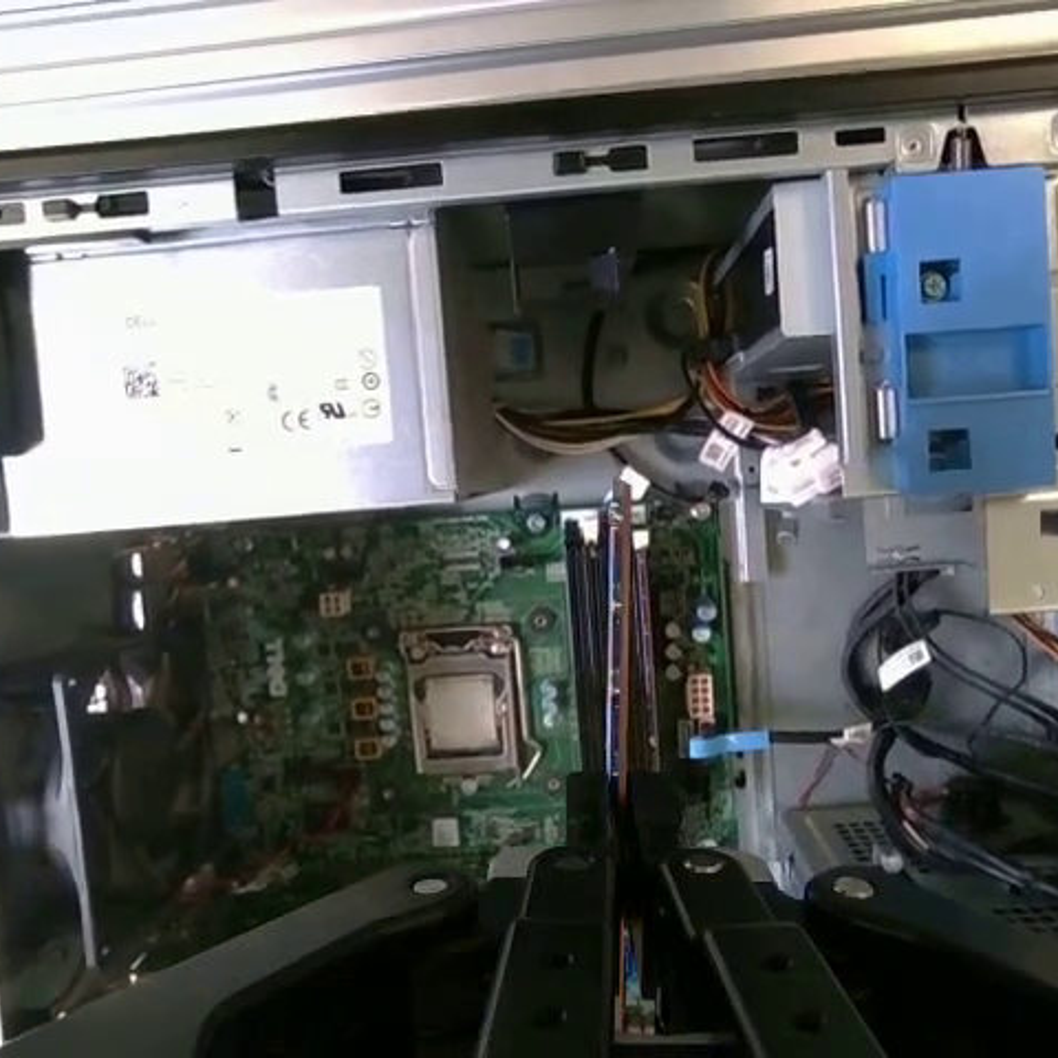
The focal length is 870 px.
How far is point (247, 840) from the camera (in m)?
0.40
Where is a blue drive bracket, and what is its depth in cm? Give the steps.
Position in the image: (957, 298)
Edges: (953, 172), (964, 491)
Span in the image = √((964 - 953)² + (491 - 172)²) = 319 px
Real span ≈ 8.1 cm
Distance from the camera = focal length × real span / span in the image = 870 × 8.1 / 319 = 22.1 cm
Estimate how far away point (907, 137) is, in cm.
22.2
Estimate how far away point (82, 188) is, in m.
0.23
